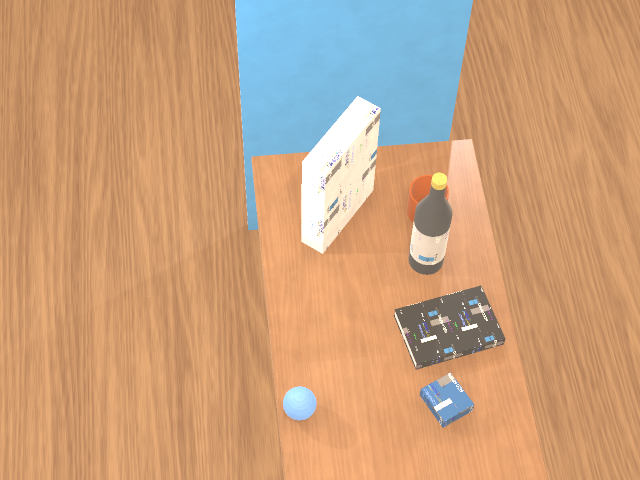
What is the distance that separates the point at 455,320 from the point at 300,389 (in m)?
0.369

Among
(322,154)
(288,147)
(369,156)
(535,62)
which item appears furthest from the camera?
(535,62)

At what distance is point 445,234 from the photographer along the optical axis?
2.551m

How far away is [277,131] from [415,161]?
43.4cm

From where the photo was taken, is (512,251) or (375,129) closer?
(375,129)

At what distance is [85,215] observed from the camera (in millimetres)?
3482

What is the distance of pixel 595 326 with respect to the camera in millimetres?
3317

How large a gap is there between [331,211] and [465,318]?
357 mm

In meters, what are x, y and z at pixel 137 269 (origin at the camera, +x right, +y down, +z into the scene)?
(-0.498, 0.081, 3.389)

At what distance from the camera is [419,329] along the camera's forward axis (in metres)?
2.564

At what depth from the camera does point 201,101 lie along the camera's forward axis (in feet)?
12.173

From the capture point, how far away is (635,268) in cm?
341.8

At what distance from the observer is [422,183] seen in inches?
107.50

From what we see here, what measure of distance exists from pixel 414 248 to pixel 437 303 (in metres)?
0.125

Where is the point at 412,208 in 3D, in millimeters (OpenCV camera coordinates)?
(201, -69, 2700)

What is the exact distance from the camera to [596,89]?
12.341ft

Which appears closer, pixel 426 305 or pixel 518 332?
pixel 426 305

